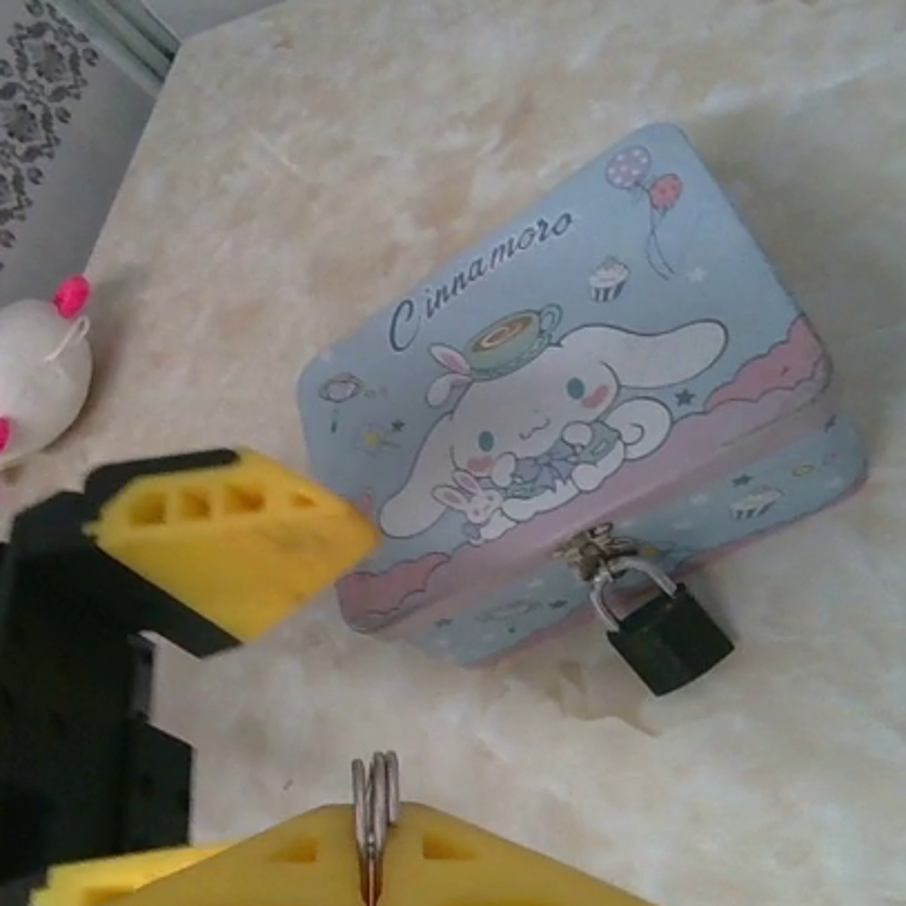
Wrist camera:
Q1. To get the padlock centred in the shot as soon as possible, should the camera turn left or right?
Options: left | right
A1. right

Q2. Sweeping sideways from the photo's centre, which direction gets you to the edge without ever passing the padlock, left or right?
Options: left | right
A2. left

